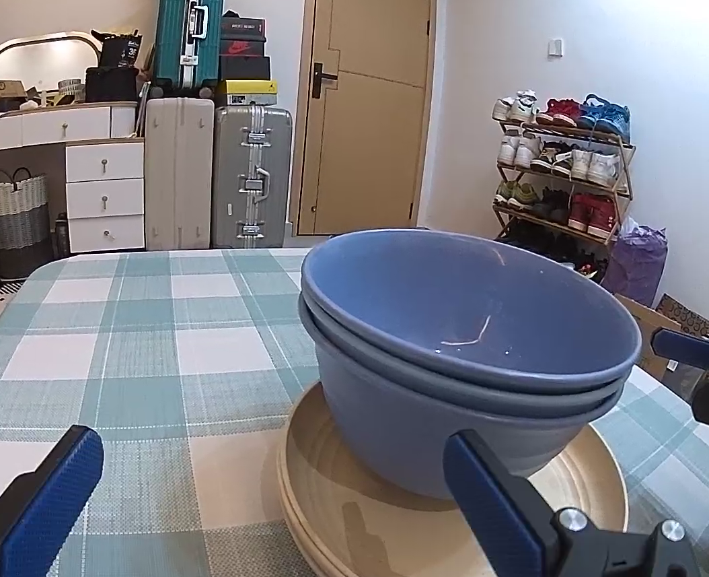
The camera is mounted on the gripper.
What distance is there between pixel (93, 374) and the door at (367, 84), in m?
About 2.526 metres.

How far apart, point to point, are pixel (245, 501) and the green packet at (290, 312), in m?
I can't spot any green packet.

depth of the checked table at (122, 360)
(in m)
About 0.286 metres.

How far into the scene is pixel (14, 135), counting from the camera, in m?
About 1.164 metres.

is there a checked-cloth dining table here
Yes.

